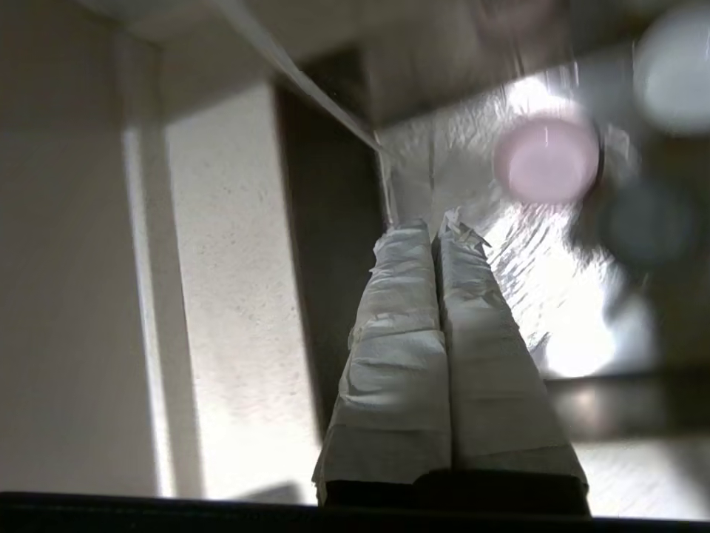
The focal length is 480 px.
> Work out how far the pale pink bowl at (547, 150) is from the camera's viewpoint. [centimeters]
58.5
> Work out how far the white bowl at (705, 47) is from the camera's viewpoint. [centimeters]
49.7
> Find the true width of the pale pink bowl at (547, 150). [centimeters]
12.1
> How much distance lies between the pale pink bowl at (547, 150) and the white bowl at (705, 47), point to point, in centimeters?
18.7
